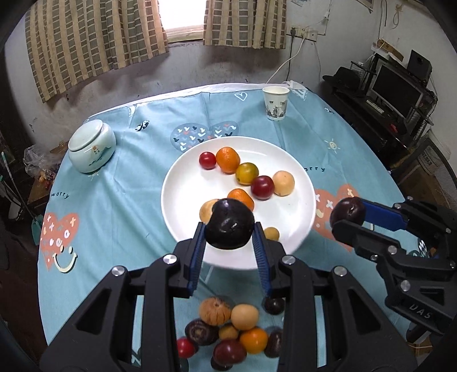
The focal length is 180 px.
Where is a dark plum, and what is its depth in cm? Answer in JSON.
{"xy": [230, 225], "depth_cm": 10.7}
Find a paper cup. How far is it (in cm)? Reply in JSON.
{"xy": [275, 103], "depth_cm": 40.7}
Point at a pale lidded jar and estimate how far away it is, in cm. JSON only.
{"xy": [91, 146], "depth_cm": 29.3}
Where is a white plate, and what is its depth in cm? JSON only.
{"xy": [182, 183], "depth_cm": 30.4}
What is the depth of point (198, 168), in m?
0.329
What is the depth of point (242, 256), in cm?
23.2
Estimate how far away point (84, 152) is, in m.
0.286
